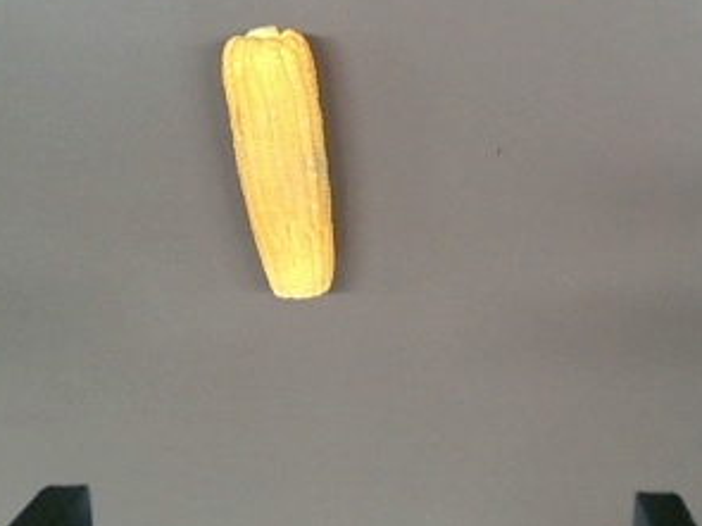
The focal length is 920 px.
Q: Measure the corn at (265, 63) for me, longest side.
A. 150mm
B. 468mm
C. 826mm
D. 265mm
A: A. 150mm
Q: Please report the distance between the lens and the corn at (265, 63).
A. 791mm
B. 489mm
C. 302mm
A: B. 489mm
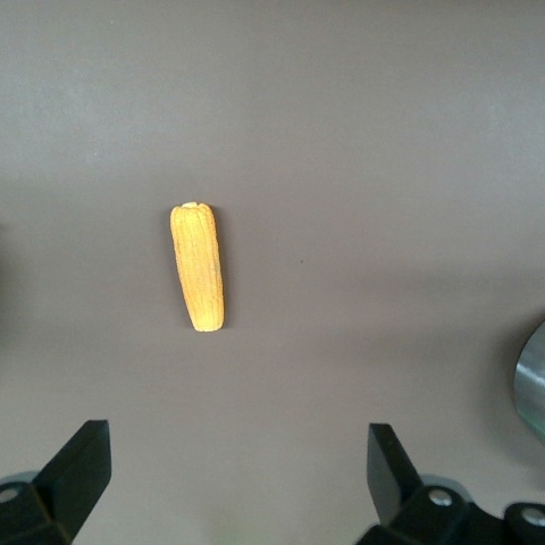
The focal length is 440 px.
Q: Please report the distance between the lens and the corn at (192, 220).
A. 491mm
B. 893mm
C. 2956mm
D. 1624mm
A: A. 491mm
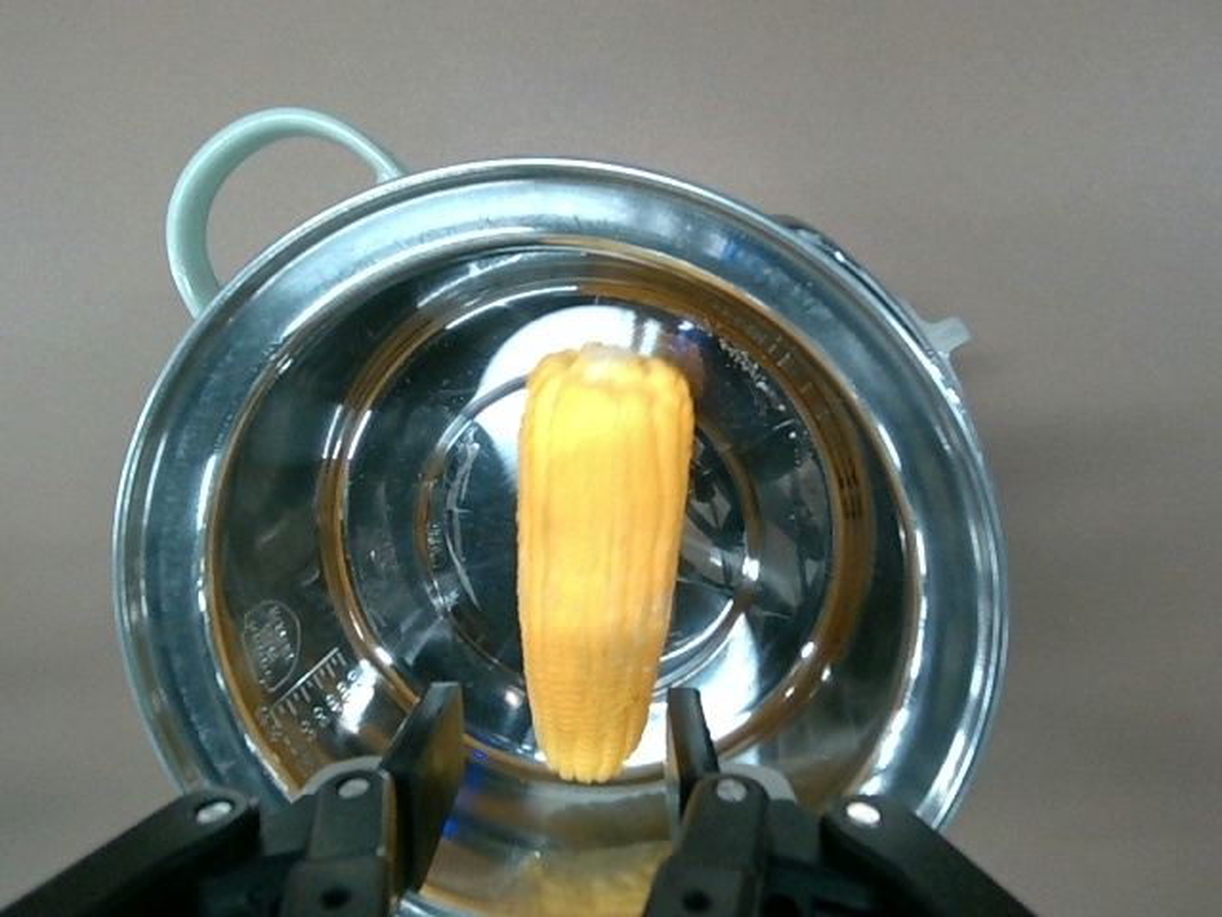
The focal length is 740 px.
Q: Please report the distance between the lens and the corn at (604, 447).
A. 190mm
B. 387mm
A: A. 190mm
